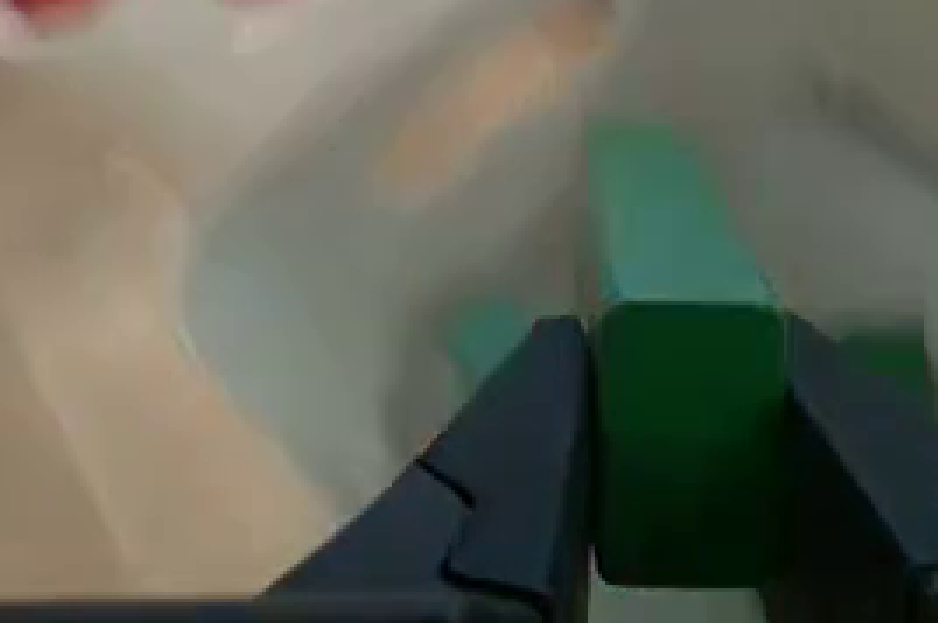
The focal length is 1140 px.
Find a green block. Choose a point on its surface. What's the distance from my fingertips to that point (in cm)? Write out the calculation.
Where the fingertips would meet: at (665, 359), depth: about 10.9 cm
Green block: at (680, 376), depth: about 8.8 cm
Ahead = object depth - fingertip depth = 8.8 - 10.9 = -2.1 cm
Right of the fingertips: about -0.1 cm
Down from the fingertips: about -0.2 cm
Distance = sqrt(ahead^2 + right^2 + down^2) = sqrt((-2.1)^2 + (-0.1)^2 + (-0.2)^2) = 2.1 cm
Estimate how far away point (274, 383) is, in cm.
18.9
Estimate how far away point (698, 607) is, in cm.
20.8
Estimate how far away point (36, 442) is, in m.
0.265
